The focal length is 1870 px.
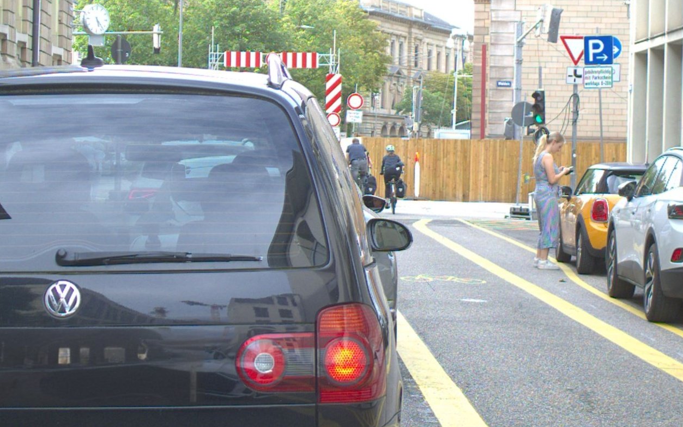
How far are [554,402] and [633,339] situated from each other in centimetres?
429

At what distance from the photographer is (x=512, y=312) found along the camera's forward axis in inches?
698

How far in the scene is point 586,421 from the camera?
1060cm

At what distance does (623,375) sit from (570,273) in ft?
35.5

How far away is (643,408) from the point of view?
11.4 m

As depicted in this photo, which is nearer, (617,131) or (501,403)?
(501,403)

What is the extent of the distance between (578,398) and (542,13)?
5356 centimetres

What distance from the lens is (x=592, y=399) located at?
38.5ft

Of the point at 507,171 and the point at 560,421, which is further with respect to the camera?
the point at 507,171

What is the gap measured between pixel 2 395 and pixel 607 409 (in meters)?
6.97

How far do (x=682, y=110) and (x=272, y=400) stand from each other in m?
37.1

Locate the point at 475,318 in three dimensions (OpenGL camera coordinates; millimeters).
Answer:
(1204, -934, -16884)

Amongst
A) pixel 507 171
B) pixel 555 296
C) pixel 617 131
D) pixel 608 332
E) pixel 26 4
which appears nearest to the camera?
pixel 608 332

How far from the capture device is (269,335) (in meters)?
4.77

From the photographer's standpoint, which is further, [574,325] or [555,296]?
[555,296]

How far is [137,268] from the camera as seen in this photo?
25.4ft

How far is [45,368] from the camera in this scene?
472cm

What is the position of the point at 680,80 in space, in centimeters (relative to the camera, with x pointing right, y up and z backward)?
(775, 302, -4294)

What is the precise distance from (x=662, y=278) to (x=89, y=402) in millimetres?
13550

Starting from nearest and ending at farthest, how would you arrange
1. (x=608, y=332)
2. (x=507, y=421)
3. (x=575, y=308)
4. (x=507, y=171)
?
(x=507, y=421) < (x=608, y=332) < (x=575, y=308) < (x=507, y=171)

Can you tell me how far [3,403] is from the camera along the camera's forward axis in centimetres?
470

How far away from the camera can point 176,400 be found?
4573 mm

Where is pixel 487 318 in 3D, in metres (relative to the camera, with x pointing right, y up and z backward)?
(1.32, -0.94, -16.95)
